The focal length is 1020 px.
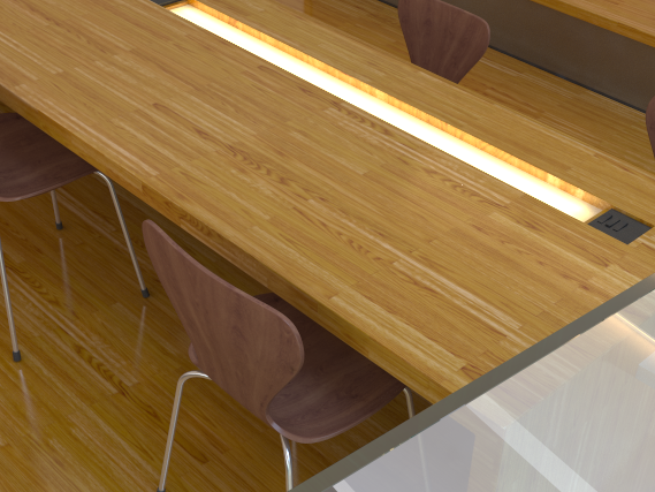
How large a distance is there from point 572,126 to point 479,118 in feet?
6.70

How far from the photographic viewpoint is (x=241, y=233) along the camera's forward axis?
1802mm

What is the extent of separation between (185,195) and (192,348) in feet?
0.92

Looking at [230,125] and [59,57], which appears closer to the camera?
[230,125]

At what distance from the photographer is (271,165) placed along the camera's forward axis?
1.99 meters

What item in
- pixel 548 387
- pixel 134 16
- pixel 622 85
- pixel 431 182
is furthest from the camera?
pixel 622 85

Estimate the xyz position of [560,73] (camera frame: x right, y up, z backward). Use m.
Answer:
(1.02, 0.76, -4.47)

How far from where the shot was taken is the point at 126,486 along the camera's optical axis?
6.91 feet

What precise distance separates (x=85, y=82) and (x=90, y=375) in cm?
67

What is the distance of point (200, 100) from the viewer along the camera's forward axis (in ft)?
7.24

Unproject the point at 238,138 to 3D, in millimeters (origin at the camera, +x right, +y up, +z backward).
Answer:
(-178, 216, -2075)

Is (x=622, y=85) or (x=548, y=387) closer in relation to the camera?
(x=548, y=387)

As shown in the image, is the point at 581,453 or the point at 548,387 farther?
the point at 581,453

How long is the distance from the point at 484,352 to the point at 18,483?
3.55ft

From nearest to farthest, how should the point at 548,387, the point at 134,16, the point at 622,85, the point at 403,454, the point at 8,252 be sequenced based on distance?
the point at 403,454, the point at 548,387, the point at 134,16, the point at 8,252, the point at 622,85

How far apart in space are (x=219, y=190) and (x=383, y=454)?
87 cm

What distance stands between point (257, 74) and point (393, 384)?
2.82 feet

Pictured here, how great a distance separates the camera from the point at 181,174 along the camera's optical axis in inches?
77.0

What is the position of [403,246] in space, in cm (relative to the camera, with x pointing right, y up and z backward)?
(13, 0, -178)

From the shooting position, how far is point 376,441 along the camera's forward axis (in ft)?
3.84

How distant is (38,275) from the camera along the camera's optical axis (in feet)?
8.80

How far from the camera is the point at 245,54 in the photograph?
94.5 inches

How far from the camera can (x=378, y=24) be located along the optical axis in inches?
192
